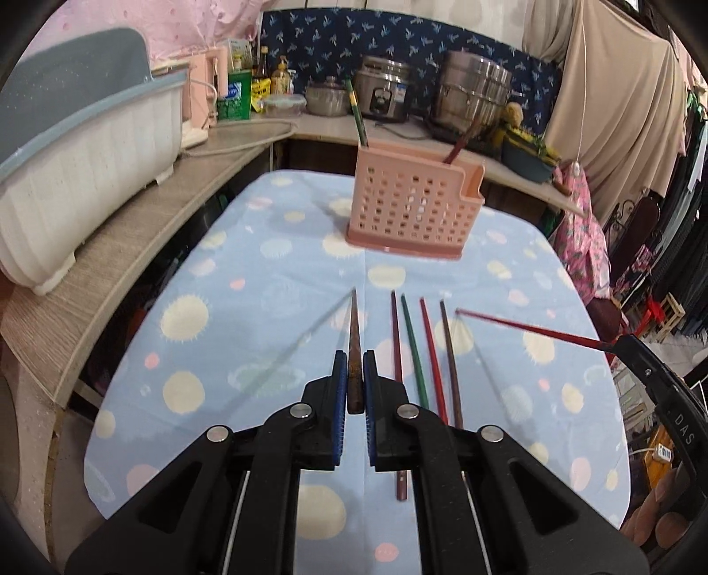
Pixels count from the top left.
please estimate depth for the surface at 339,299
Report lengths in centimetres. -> approx. 32 centimetres
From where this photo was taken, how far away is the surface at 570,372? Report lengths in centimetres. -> approx. 28 centimetres
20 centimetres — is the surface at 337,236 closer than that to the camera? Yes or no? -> no
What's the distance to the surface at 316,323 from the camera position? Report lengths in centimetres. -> approx. 29 centimetres
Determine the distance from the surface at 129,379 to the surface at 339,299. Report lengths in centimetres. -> approx. 26 centimetres
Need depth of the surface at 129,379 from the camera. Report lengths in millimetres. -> approx. 201 millimetres
